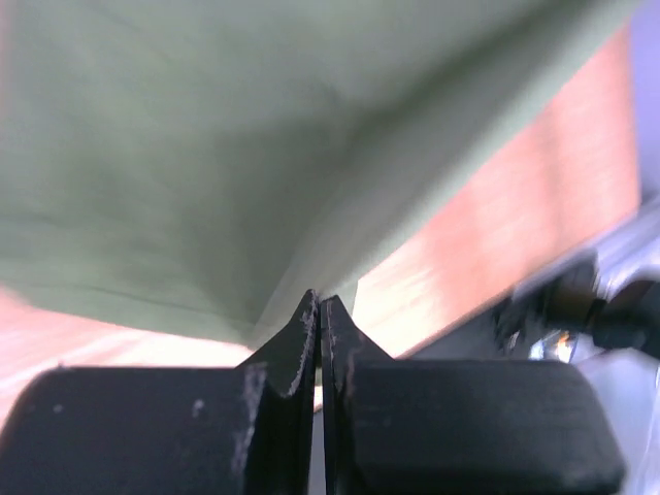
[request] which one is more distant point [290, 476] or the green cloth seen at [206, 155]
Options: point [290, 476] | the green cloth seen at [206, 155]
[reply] the green cloth seen at [206, 155]
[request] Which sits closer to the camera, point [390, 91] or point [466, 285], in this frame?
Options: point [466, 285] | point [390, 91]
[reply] point [390, 91]
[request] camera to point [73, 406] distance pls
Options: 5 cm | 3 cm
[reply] 3 cm
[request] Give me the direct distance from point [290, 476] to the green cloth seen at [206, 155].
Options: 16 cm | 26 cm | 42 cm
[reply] 26 cm
